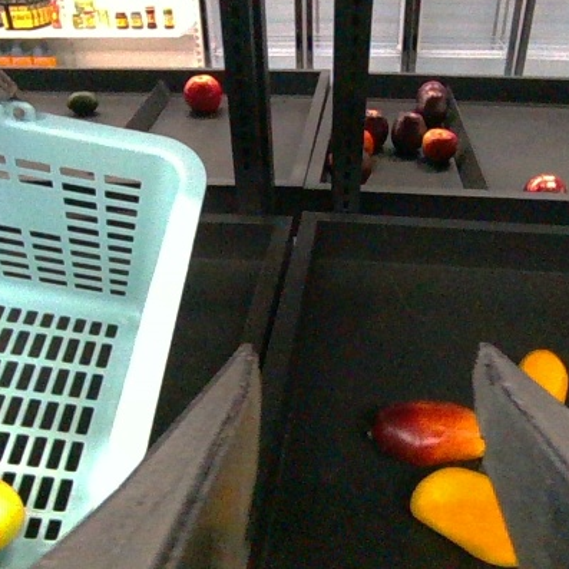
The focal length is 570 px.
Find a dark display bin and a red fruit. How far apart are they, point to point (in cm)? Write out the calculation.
Dark display bin: pixel (391, 300), depth: about 79.5 cm
Red fruit: pixel (424, 432), depth: about 55.1 cm
Gap across the image: about 9.9 cm
Depth gap = 79.5 - 55.1 = 24.4 cm
Distance = sqrt(gap across the image^2 + depth gap^2) = sqrt(9.9^2 + 24.4^2) = 26.3 cm
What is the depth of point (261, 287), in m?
0.770
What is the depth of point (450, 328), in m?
0.745
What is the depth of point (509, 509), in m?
0.085
